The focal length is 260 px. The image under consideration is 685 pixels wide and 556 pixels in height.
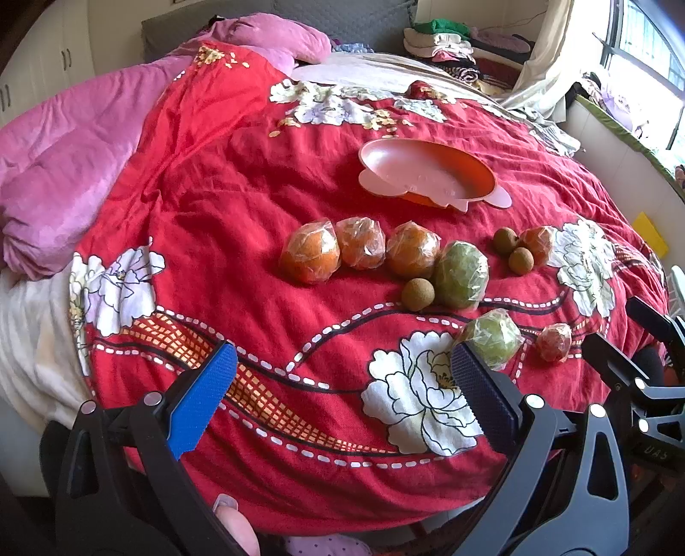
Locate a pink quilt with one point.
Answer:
(64, 171)

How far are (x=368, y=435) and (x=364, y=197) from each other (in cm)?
19.9

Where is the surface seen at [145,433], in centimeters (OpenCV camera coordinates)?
(-5.3, 4.3, 4.7)

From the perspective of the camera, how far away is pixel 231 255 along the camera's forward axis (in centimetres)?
18.6

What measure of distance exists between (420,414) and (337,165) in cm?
24.9

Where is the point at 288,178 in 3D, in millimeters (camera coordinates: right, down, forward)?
(-55, -98, 256)

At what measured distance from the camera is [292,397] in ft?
0.457

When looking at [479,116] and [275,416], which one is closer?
[275,416]

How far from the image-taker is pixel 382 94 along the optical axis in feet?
1.667

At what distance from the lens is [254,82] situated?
37.9 centimetres

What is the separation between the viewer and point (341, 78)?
0.650m

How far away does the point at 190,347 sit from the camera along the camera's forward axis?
0.497 feet

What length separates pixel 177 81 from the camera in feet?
0.892

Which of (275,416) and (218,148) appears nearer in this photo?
(275,416)

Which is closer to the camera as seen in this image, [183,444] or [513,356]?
[183,444]

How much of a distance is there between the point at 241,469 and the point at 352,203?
0.752 ft

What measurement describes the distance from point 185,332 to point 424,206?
230 millimetres

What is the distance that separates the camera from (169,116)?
0.260m
